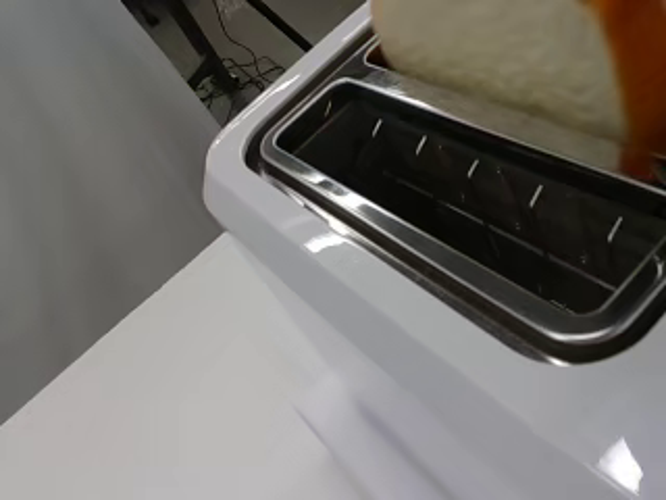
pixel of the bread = <510, 53>
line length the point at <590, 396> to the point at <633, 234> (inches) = 2
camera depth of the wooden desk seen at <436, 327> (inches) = Not in the image.
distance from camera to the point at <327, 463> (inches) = 15
